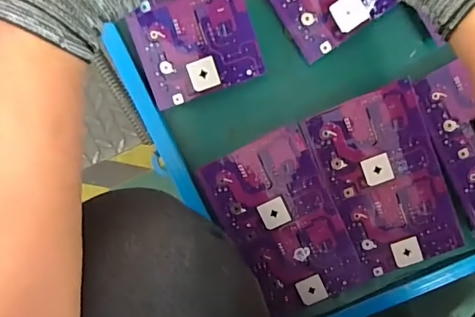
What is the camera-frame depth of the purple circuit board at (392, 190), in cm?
49.3
